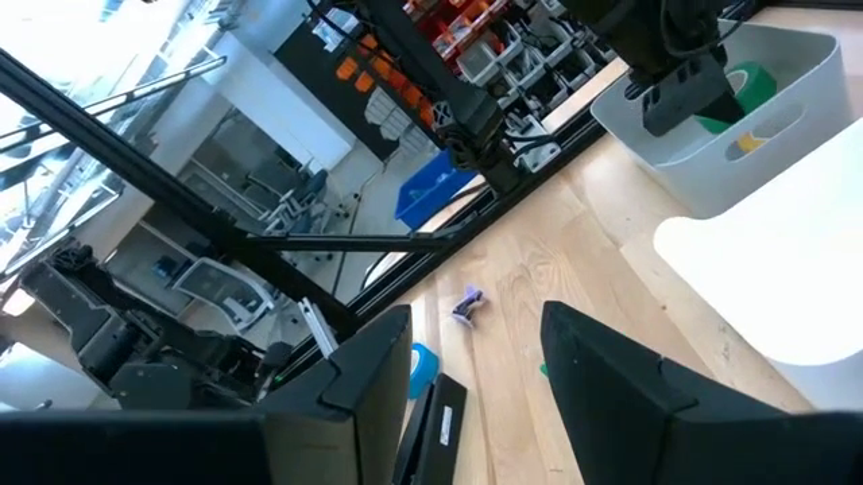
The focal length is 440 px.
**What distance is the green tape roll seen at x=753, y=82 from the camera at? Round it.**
Measured from the camera, the green tape roll seen at x=753, y=82 is 15 inches away.

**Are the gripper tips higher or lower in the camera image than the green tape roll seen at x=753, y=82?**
The gripper tips are lower in the camera image.

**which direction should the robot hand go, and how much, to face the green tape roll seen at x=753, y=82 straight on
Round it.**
Relative to where the gripper currently aims, the green tape roll seen at x=753, y=82 lies 10 inches to the right and 2 inches up.

